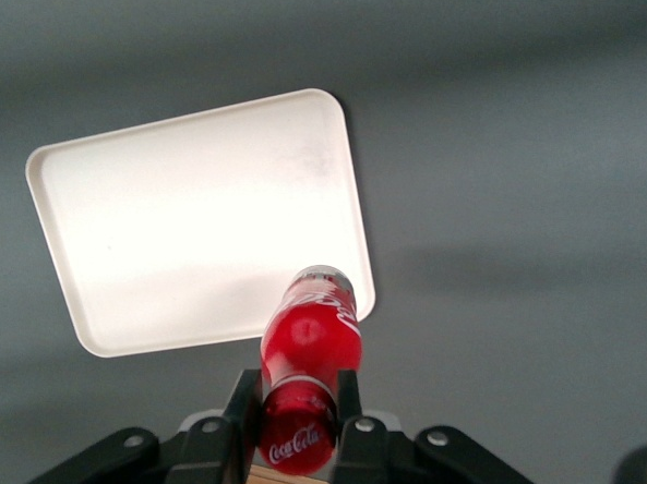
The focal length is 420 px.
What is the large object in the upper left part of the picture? It is a pale, shallow rectangular tray with rounded corners.
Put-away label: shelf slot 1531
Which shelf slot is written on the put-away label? The label says shelf slot 1531.
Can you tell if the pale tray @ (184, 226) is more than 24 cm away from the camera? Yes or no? yes
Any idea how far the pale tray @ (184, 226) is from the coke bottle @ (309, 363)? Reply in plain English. The Euclidean distance from the pale tray @ (184, 226) to the coke bottle @ (309, 363) measures 35.4 cm.
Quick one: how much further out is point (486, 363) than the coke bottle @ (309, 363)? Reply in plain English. Behind the coke bottle @ (309, 363), at a greater camera distance, sits point (486, 363), by 31.4 cm.
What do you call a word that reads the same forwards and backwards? A word like that is called a palindrome.
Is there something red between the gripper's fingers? Yes, there is.
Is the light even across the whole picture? No, some areas are much brighter.
